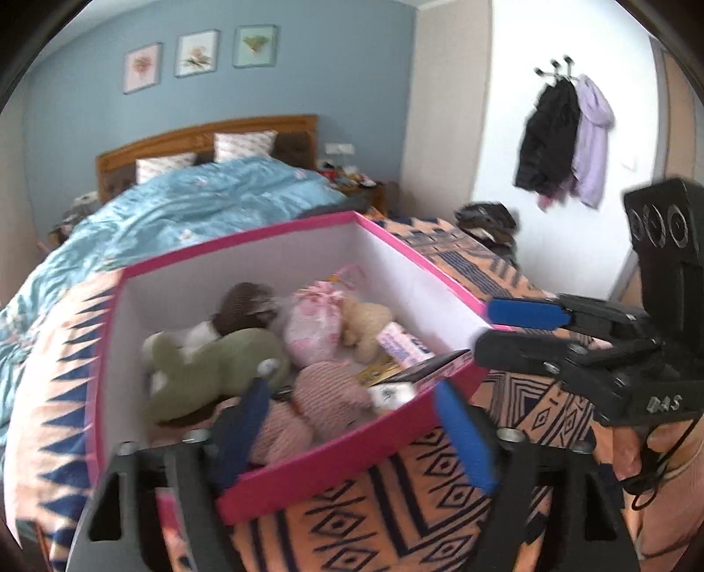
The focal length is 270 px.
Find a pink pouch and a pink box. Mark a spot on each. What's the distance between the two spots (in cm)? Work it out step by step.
Pink pouch: at (311, 334), depth ≈ 24.6 cm
Pink box: at (174, 291), depth ≈ 25.3 cm
Difference in the image plane ≈ 16.4 cm
Depth difference = 25.3 − 24.6 = 0.7 cm
Total distance = √(difference in the image plane² + depth difference²) = √(16.4² + 0.7²) = 16.4 cm
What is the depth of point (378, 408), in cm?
18.5
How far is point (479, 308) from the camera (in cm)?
20.2
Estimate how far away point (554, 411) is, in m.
0.233
